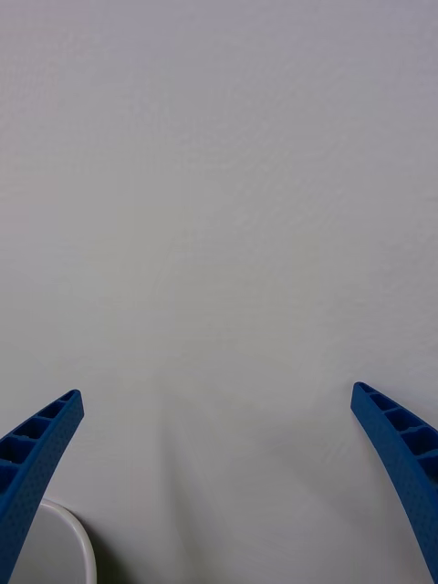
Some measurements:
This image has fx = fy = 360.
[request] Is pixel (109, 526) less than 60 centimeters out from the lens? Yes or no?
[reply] yes
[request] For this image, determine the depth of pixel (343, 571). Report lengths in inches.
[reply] about 6.8 inches
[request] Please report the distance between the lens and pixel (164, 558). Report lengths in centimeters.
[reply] about 22.8 centimeters
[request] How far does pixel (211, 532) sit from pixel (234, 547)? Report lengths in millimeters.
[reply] about 15 millimeters
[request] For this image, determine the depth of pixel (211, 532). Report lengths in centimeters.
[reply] about 20.3 centimeters
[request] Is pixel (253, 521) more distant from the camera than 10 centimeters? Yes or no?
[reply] yes
